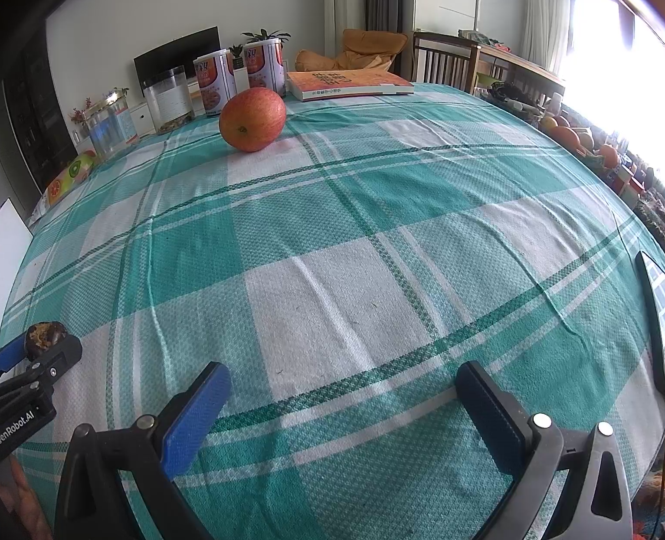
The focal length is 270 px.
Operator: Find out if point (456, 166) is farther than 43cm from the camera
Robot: No
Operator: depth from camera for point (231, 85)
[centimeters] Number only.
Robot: 34.8
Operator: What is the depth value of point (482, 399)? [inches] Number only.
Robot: 3.0
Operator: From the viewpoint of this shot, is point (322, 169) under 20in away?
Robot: Yes
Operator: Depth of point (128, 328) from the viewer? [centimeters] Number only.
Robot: 12.2
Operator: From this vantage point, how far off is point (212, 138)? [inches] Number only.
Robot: 11.5
